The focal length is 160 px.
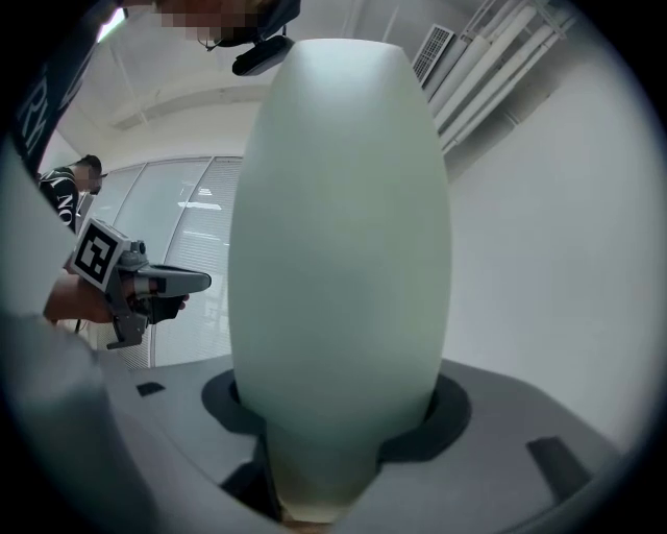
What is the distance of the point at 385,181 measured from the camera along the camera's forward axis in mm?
55

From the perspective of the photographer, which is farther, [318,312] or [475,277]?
[475,277]

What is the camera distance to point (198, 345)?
2.546 feet

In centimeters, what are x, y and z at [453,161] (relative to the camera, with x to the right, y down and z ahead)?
(156.7, -136.0, 154.8)

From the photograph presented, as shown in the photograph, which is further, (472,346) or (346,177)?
(472,346)

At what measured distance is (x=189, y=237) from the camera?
940 mm

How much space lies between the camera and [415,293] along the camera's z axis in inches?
2.19

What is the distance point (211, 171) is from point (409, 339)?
181.6 cm

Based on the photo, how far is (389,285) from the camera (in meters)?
0.055

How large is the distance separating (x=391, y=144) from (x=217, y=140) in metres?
2.107

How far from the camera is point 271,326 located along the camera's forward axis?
0.054 meters

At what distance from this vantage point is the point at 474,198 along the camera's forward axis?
1223 mm

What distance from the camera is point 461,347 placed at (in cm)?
103.7

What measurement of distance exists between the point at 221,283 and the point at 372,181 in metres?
1.183

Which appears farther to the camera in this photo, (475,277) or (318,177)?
(475,277)

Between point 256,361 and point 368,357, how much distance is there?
0.147 feet

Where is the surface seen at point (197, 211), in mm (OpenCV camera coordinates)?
(-1111, -435, 1005)

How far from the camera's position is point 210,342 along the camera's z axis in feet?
2.647

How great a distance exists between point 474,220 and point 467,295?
0.735 meters

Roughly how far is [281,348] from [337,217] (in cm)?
5.3

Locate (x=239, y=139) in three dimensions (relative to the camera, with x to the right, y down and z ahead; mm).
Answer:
(-987, -1303, 1227)
